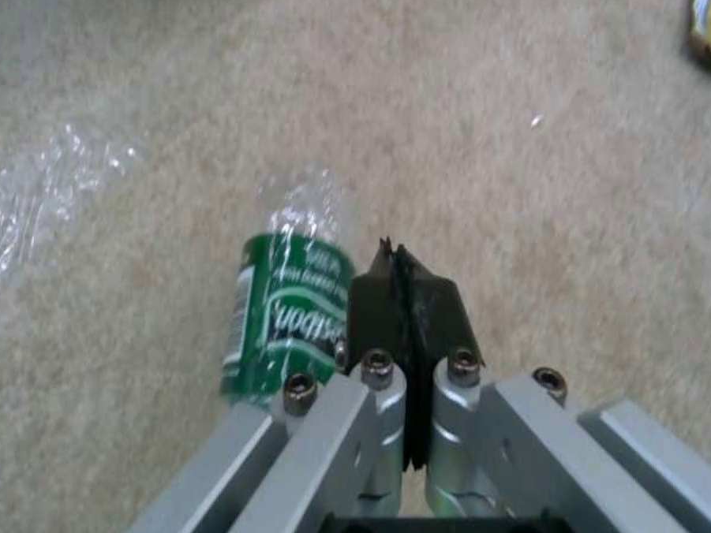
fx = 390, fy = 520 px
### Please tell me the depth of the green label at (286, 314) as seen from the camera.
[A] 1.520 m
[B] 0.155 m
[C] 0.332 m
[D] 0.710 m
B

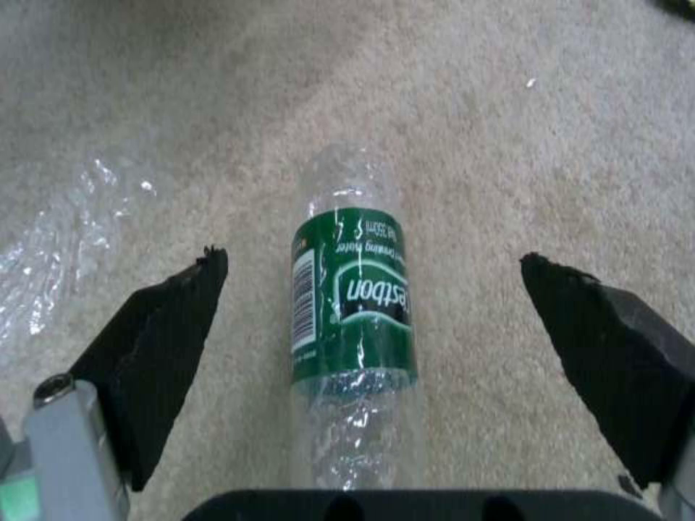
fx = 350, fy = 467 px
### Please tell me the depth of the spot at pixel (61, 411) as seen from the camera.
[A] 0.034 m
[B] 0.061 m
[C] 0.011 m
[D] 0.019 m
B

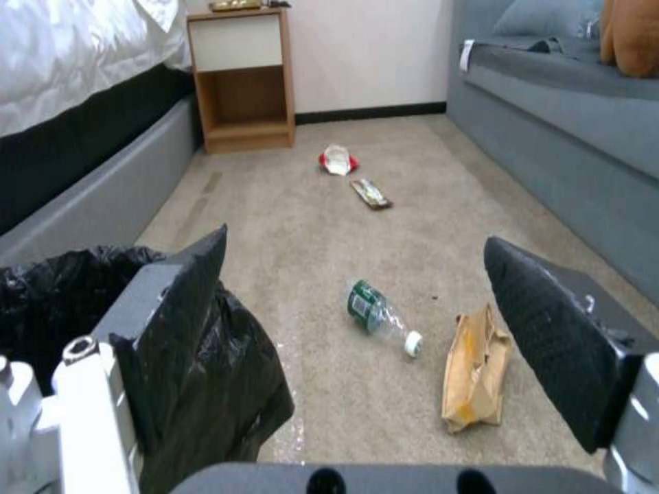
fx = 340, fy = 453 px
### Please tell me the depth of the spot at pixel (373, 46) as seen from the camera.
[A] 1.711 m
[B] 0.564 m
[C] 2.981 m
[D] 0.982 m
A

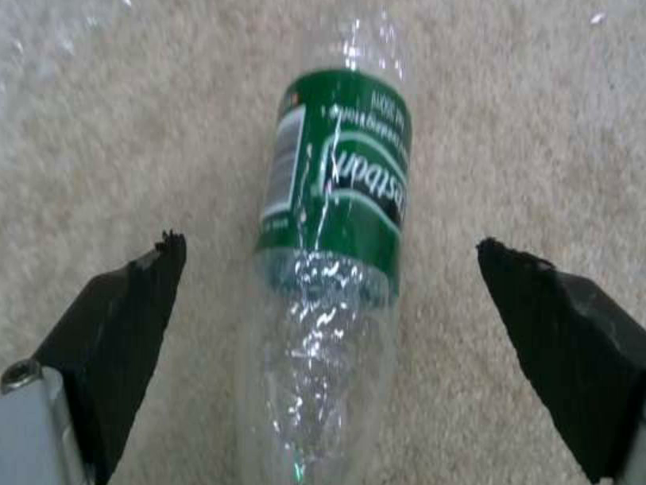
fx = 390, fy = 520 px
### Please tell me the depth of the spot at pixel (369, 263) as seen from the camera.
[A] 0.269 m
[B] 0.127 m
B

